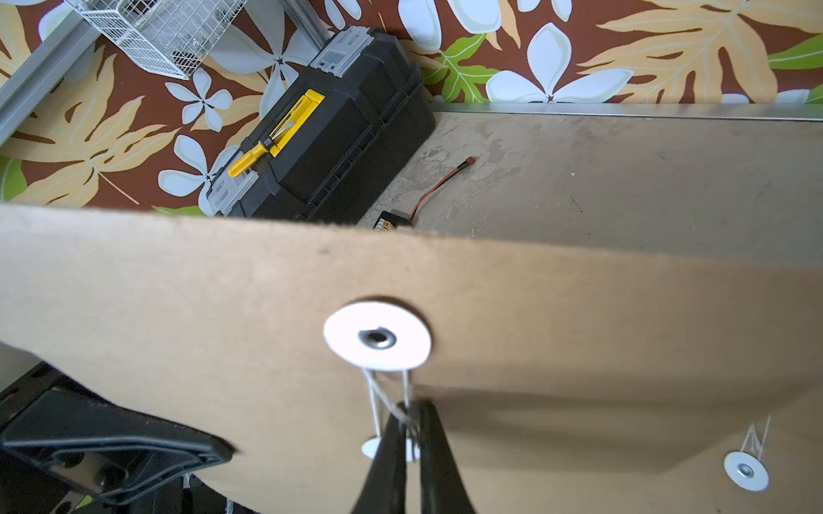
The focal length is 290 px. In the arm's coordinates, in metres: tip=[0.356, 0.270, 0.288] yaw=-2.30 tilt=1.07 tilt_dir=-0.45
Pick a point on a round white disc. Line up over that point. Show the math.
Round white disc: at (370, 446)
Spot straight below the gripper: (411, 420)
Gap right in the image ≈ 0.000 m
Gap up in the image ≈ -0.006 m
Image right, in the arm's axes = (cos(yaw), sin(yaw)) = (cos(-2.30), sin(-2.30)) = (-0.666, -0.746)
Image up, in the arm's axes = (-sin(yaw), cos(yaw)) = (0.746, -0.666)
Move = gap right × image right + gap up × image up = 0.000 × (-0.666, -0.746) + (-0.006) × (0.746, -0.666) = (-0.004, 0.004) m
Target = tip + move = (0.356, 0.270) + (-0.004, 0.004) = (0.352, 0.274) m
Length of the move = √((-0.004)² + 0.004²) = 0.006 m
Lined up to begin with (within 0.02 m)? 0.006 < 0.02, so yes
